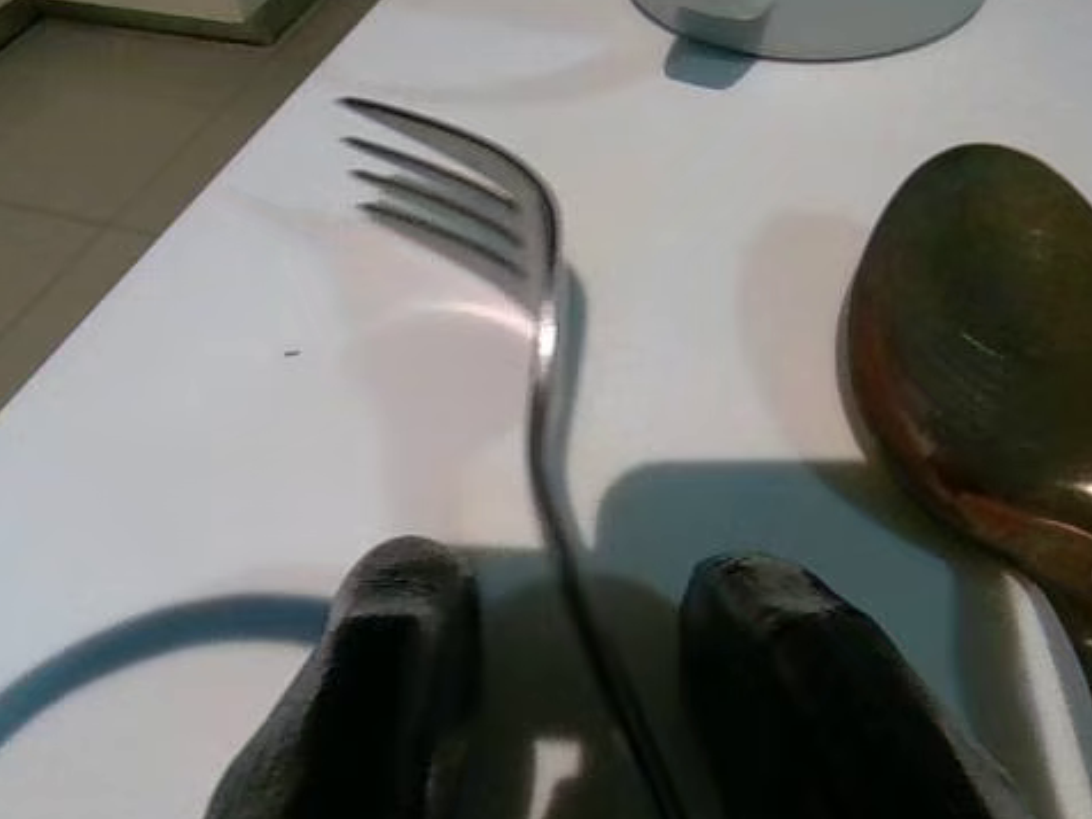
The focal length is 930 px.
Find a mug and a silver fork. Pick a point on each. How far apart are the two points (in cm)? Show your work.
Mug: at (776, 14), depth ≈ 16.6 cm
Silver fork: at (492, 221), depth ≈ 15.2 cm
Gap across the image ≈ 6.6 cm
Depth gap = 16.6 - 15.2 = 1.4 cm
Total distance = √(gap across the image² + depth gap²) = √(6.6² + 1.4²) = 6.7 cm
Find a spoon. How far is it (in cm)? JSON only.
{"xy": [1017, 372], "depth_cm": 11.2}
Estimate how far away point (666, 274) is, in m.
0.143
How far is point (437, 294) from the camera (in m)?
0.144
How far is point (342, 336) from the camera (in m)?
0.140
